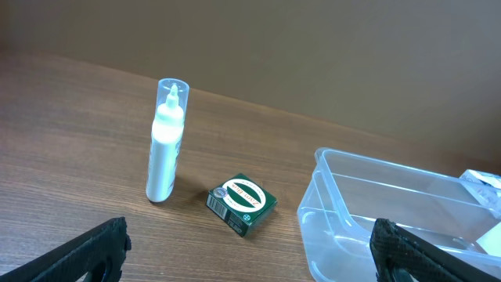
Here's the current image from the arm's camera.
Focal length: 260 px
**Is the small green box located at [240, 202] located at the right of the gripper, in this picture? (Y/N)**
N.

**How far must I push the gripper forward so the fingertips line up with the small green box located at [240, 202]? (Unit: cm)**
About 16.6 centimetres, forward only.

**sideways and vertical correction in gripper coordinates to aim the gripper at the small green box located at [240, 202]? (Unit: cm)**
Move 1.2 centimetres to the left and 12.3 centimetres down.

